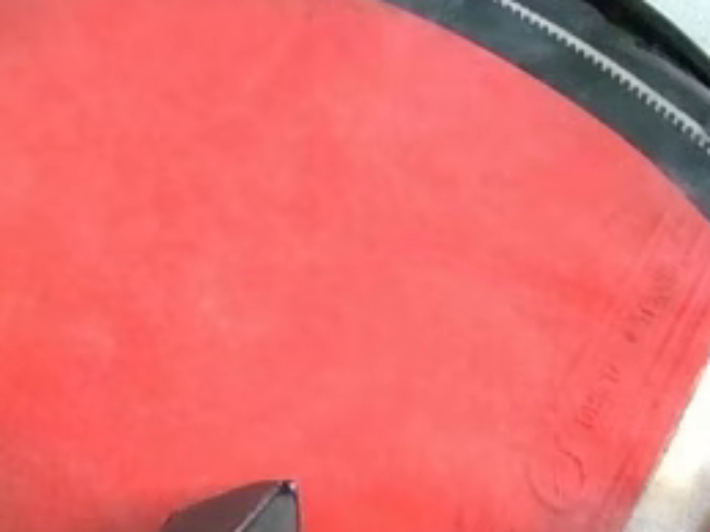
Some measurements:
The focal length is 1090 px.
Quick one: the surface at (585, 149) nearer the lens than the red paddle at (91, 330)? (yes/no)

no

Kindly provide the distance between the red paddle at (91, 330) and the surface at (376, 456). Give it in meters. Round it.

0.03 m

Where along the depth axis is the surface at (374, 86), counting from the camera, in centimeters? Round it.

15 cm

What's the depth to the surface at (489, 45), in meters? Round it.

0.16 m

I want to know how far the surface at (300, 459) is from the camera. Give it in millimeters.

118 mm

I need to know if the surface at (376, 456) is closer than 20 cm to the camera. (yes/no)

yes

